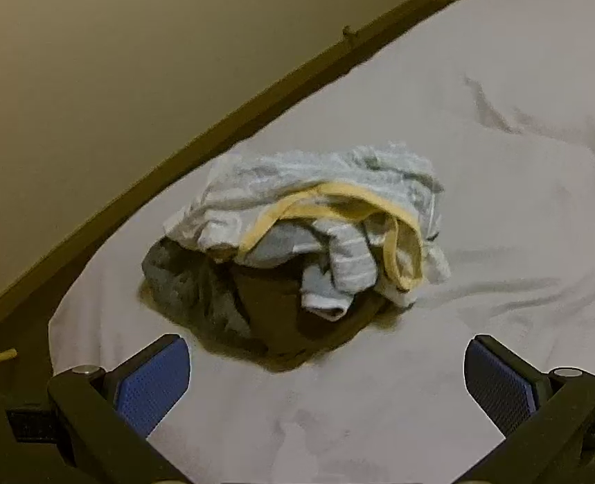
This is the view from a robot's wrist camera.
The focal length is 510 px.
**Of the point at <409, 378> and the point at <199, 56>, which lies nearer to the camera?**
point at <409, 378>

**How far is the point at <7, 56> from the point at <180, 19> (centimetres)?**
58.2

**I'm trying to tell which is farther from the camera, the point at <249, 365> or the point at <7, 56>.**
point at <7, 56>

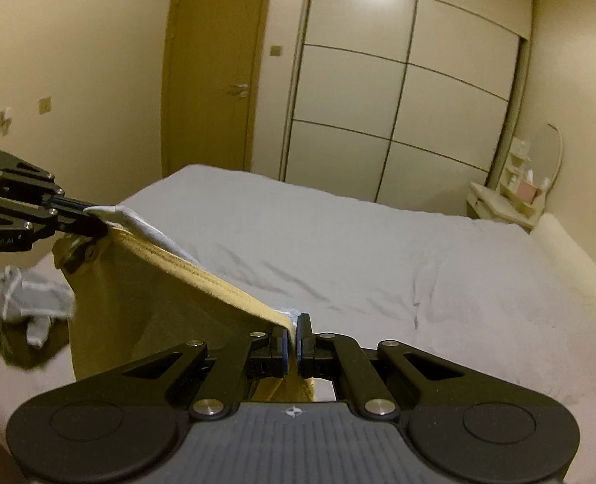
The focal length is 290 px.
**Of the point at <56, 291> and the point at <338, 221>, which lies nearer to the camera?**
point at <56, 291>

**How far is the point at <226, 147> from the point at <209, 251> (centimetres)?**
171.4

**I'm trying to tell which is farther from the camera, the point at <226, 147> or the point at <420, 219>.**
point at <226, 147>

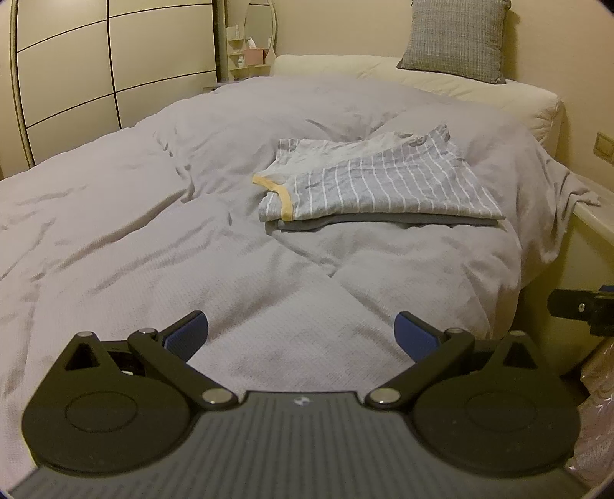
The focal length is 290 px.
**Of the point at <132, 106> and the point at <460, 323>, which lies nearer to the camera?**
point at <460, 323>

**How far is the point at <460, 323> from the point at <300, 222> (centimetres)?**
21.2

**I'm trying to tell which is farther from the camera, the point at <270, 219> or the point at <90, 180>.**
point at <90, 180>

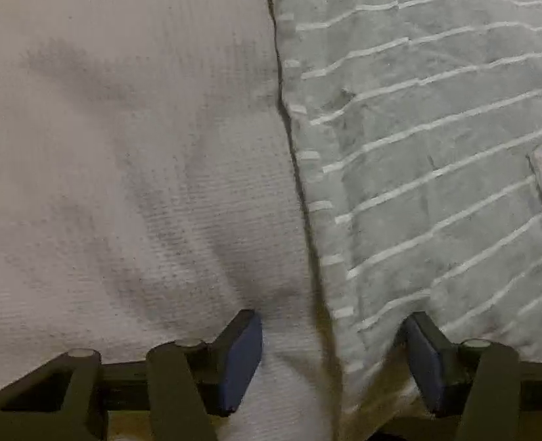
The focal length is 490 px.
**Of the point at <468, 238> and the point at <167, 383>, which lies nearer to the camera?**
point at <167, 383>

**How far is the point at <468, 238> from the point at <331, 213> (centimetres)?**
5.9

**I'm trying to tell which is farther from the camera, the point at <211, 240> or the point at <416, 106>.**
point at <416, 106>

